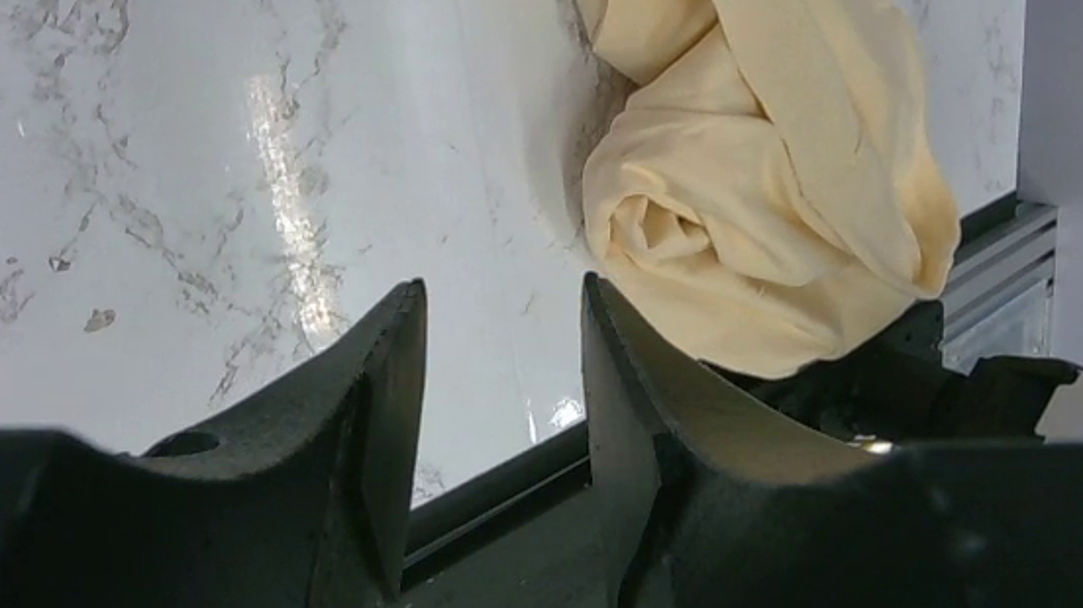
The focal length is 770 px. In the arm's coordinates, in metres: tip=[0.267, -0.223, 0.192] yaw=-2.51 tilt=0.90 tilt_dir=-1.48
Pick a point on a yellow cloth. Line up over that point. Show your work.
Yellow cloth: at (770, 208)
Where the gripper would land: (252, 197)
Offset right in the picture ≈ 0.233 m
Offset up in the picture ≈ -0.017 m
Picture right, in the arm's axes = (cos(yaw), sin(yaw)) = (cos(-2.51), sin(-2.51)) = (-0.807, -0.590)
Picture up, in the arm's axes = (-sin(yaw), cos(yaw)) = (0.590, -0.807)
Move = offset right × picture right + offset up × picture up = 0.233 × (-0.807, -0.590) + (-0.017) × (0.590, -0.807) = (-0.198, -0.124) m
Target = tip + move = (0.267, -0.223) + (-0.198, -0.124) = (0.069, -0.347) m
Length of the move = √((-0.198)² + (-0.124)²) = 0.234 m
Lined up before moving (within 0.02 m)? 0.234 ≥ 0.02, so no
